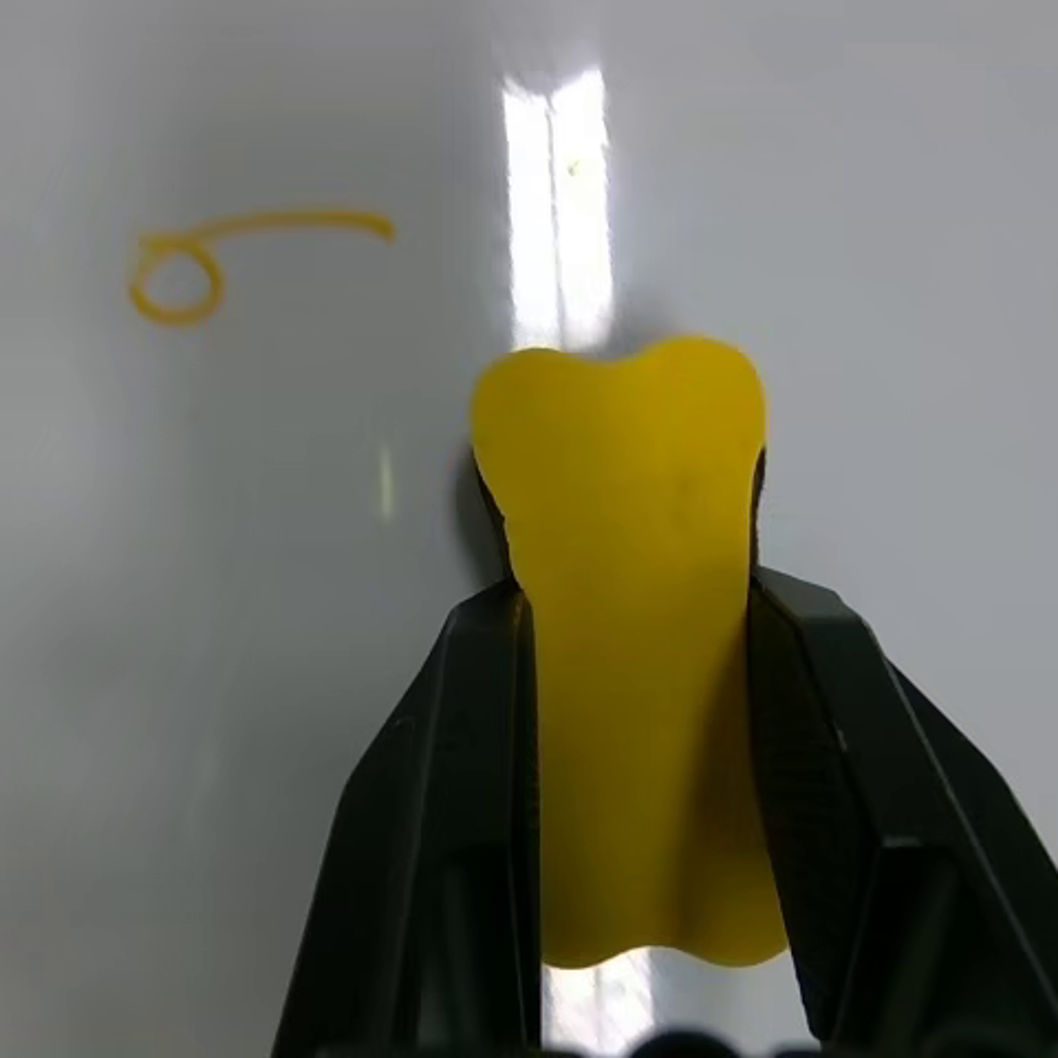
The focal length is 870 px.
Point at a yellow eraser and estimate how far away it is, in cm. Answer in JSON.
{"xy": [629, 640], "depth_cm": 9.0}
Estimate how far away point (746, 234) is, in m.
0.12
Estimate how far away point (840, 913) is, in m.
0.07
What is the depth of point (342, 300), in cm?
11.6
